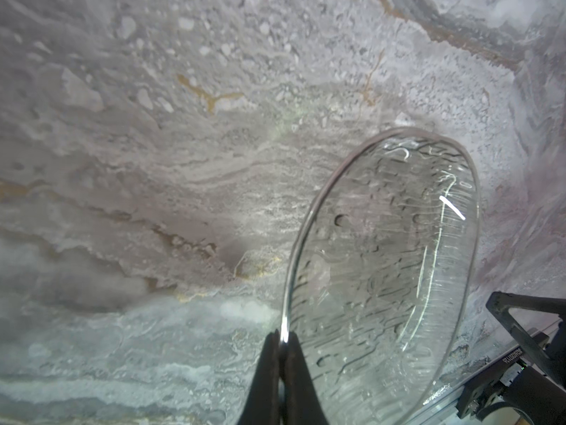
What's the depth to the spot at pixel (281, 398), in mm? about 67 mm
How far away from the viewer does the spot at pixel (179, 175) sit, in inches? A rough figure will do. about 3 in
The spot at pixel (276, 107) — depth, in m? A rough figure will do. about 0.09 m
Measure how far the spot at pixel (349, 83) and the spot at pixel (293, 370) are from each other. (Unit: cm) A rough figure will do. about 10 cm
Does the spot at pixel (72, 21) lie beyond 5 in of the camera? no
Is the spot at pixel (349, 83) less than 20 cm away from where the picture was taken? yes
